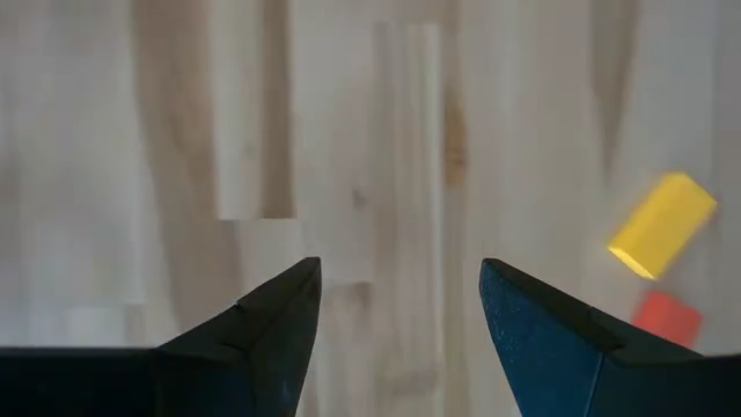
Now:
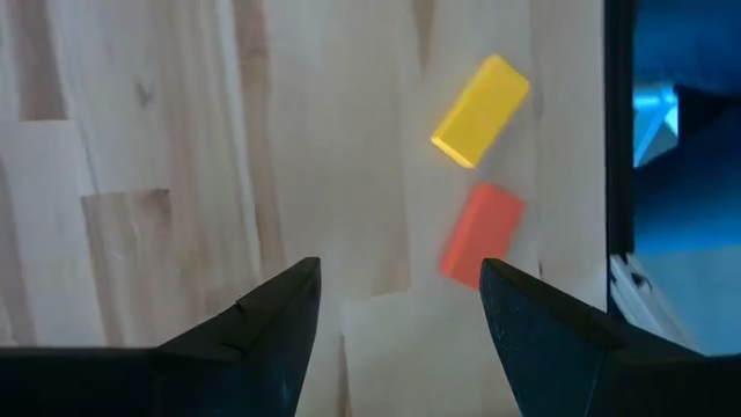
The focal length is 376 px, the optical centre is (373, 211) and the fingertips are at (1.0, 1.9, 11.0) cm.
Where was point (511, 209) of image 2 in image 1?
[686, 318]
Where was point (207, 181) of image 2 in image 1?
[406, 276]
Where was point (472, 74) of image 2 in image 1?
[652, 187]
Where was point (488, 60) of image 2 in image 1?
[672, 178]
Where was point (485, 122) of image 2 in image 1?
[670, 237]
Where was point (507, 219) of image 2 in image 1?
[682, 327]
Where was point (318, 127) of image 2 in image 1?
[506, 231]
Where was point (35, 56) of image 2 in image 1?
[275, 163]
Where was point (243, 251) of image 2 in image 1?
[430, 342]
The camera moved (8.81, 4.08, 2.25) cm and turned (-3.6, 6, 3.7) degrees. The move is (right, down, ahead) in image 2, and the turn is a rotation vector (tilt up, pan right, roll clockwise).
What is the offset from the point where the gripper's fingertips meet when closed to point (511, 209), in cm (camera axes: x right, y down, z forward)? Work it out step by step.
Same point in image 1: (686, 318)
Lens distortion: small
Without the rotation = (686, 318) rotated by (3.6, -6, -3.7) degrees = (626, 269)
Parallax in x = 626 - 511 = 115 px
Pixels from centre = 626 - 373 = 253 px
Depth = (focal length * move right - pixels from centre * move ahead) / parallax = (376 * 8.81 - 253 * 2.25) / 115 = (3312.56 - 569.25) / 115 = 2743.31 / 115 = 23.9 cm
Right of the camera = (x - centre x) * depth / focal length = (511 - 373) * 23.9 / 376 = 8.8 cm
Down from the camera = (y - centre y) * depth / focal length = (209 - 211) * 23.9 / 376 = -0.1 cm
From the fingertips = (right, down, depth) - fingertips = (8.8, -0.1, 23.9) - (1.0, 1.9, 11.0) = (7.8, -2.0, 12.9) cm
Between the fingers? no
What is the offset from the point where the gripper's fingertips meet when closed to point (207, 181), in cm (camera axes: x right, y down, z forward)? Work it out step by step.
Same point in image 1: (406, 276)
Lens distortion: small
Without the rotation = (406, 276) rotated by (3.6, -6, -3.7) degrees = (370, 251)
Parallax in x = 370 - 207 = 163 px
Pixels from centre = 370 - 373 = -3 px
Depth = (focal length * move right - pixels from centre * move ahead) / parallax = (376 * 8.81 - (-3) * 2.25) / 163 = (3312.56 - (-6.75)) / 163 = 3319.31 / 163 = 20.4 cm
Right of the camera = (x - centre x) * depth / focal length = (207 - 373) * 20.4 / 376 = -9.0 cm
Down from the camera = (y - centre y) * depth / focal length = (181 - 211) * 20.4 / 376 = -1.6 cm
From the fingertips = (right, down, depth) - fingertips = (-9.0, -1.6, 20.4) - (1.0, 1.9, 11.0) = (-10.0, -3.5, 9.4) cm
Between the fingers? no
